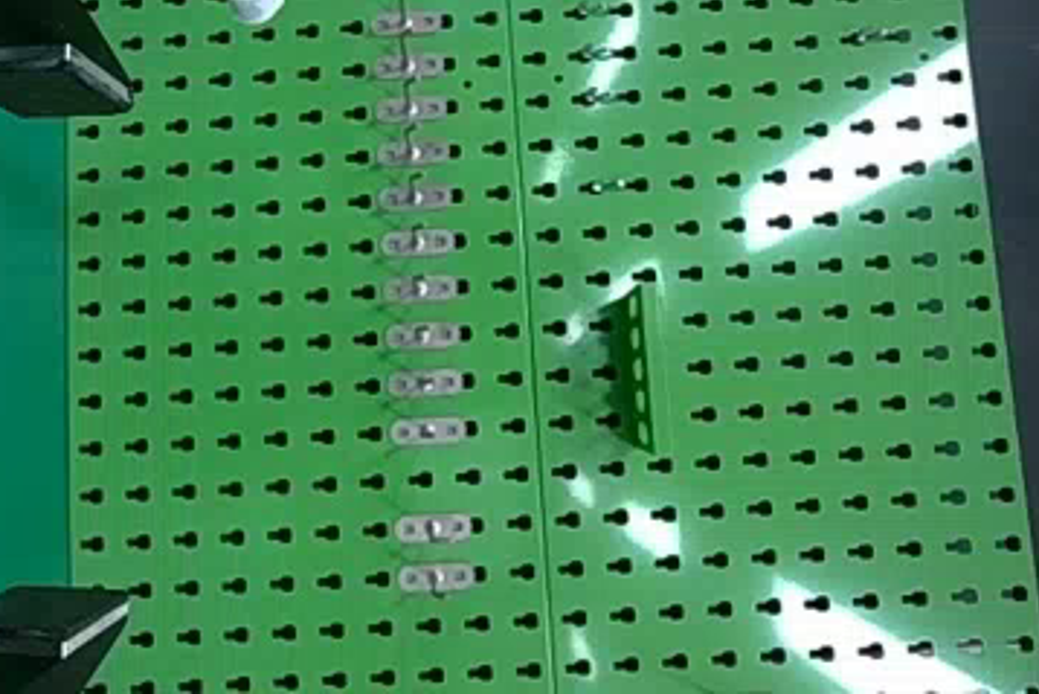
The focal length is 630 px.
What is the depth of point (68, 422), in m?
0.67
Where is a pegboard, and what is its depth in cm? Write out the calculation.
Position in the image: (686, 262)
Edges: (74, 345), (1002, 345)
Size in the image = 1002 - 74 = 928 px
True size ≈ 99.1 cm
Distance = focal length × true size / size in the image = 630 × 99.1 / 928 = 67.3 cm
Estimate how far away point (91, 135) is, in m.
0.70
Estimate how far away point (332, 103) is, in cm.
68.9
